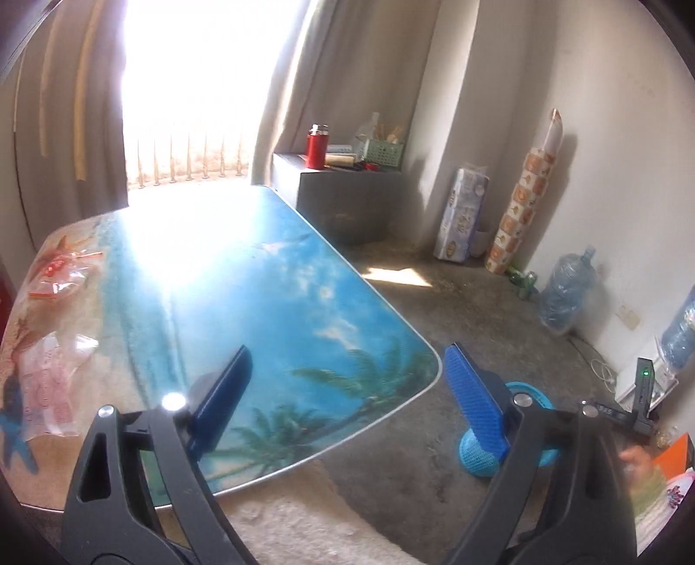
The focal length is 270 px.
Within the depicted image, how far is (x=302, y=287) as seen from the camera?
1.095 feet

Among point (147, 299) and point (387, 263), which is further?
point (387, 263)

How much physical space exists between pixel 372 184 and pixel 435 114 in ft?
1.697

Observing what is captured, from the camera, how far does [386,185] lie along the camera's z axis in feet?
4.086

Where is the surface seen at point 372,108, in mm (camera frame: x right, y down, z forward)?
(121, -881, 1196)

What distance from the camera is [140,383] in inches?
6.93

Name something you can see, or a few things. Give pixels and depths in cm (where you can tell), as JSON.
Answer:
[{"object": "orange-printed wrapper", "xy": [61, 274]}, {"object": "pink-printed wrapper", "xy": [48, 387]}, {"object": "beach-print table", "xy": [269, 304], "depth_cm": 29.8}]

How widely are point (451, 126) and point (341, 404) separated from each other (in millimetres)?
1291

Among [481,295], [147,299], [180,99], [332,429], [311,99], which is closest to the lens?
[332,429]

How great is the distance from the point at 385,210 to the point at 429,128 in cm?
50.7

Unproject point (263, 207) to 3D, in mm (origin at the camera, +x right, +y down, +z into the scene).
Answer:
(-172, -138, 501)

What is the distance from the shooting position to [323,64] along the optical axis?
940 mm

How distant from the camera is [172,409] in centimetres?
6.2

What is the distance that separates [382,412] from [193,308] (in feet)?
0.753

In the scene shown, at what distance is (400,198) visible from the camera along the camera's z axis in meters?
1.480

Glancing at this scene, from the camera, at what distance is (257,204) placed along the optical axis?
0.507m

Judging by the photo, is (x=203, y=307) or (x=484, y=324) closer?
(x=203, y=307)

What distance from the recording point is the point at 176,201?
0.473 m
